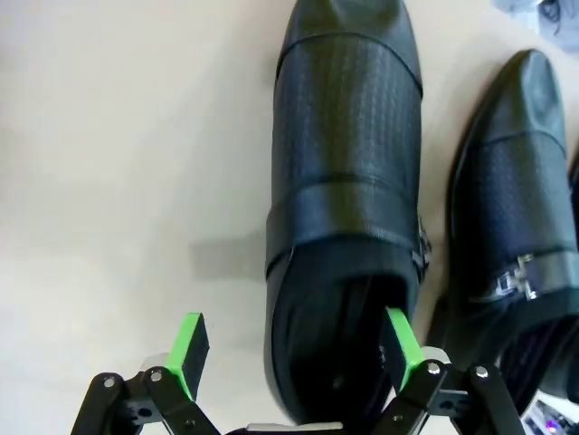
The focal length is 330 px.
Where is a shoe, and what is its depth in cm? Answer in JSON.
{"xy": [348, 246], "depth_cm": 11.7}
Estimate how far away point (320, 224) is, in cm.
12.2
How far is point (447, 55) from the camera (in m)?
0.187
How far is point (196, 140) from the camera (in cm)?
18.9
